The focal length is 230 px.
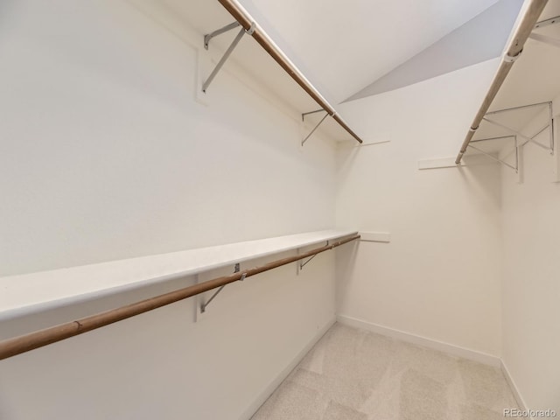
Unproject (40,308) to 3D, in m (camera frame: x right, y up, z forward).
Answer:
(-0.48, -0.20, 0.46)

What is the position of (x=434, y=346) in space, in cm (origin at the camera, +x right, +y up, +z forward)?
(146, -129, 218)

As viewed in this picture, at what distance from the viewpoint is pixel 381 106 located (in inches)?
97.7

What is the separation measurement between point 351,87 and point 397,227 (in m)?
1.59

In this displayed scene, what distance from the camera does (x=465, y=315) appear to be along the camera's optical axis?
2.09 m

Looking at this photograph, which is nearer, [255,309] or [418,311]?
[255,309]

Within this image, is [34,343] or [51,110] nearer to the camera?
[34,343]

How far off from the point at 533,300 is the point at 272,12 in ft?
8.01

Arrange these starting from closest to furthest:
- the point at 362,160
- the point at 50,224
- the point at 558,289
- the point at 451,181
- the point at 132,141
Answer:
the point at 50,224 → the point at 132,141 → the point at 558,289 → the point at 451,181 → the point at 362,160

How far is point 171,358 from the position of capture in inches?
39.2

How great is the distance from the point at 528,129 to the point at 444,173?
74cm

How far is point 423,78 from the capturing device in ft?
7.55

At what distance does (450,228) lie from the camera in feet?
7.04

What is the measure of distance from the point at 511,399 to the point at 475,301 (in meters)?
0.69

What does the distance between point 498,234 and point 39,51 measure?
2.96m

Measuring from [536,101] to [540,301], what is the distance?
1.11m

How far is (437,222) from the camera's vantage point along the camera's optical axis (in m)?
2.20

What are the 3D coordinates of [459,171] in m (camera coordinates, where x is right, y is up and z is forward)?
(1.65, 0.36, 2.11)

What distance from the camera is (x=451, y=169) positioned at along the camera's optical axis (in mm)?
2145

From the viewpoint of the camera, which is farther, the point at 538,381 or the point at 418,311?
the point at 418,311

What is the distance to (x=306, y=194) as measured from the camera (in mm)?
2127

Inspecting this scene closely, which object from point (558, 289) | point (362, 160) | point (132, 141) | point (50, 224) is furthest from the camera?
point (362, 160)

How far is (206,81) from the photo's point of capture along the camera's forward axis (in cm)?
115
